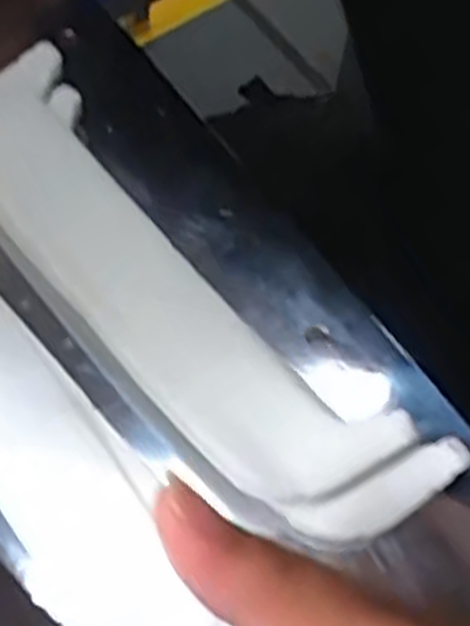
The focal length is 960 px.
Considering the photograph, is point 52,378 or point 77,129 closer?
point 52,378

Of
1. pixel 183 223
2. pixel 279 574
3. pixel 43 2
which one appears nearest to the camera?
pixel 279 574

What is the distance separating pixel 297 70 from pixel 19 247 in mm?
752

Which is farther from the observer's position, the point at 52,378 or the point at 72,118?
the point at 72,118

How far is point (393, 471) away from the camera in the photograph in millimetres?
299

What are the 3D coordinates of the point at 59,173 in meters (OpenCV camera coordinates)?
(-0.065, -0.051, 0.360)

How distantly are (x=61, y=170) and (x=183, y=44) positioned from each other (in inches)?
24.39

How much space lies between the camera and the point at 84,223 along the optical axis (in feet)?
1.149

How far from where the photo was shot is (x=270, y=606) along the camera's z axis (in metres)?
0.194

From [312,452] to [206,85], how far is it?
0.747 metres

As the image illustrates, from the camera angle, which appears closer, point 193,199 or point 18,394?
point 18,394

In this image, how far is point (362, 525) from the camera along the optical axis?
29.4 cm

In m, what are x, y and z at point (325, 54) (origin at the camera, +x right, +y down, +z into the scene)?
(0.094, -0.270, 1.062)

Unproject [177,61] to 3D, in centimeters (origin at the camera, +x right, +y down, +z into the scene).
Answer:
(-5.6, -24.0, 95.5)

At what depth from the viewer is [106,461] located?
0.324 meters

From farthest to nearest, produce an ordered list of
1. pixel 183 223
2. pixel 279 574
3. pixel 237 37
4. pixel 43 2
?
pixel 237 37 → pixel 43 2 → pixel 183 223 → pixel 279 574

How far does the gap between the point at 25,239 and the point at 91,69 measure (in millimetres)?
80

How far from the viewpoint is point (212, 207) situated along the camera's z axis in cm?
35.9

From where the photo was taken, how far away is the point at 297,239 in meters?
0.360

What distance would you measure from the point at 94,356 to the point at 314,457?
0.086 metres

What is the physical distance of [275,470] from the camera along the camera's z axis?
0.966 ft

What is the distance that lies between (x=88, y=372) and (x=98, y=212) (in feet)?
0.208

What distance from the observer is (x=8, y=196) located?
0.352m
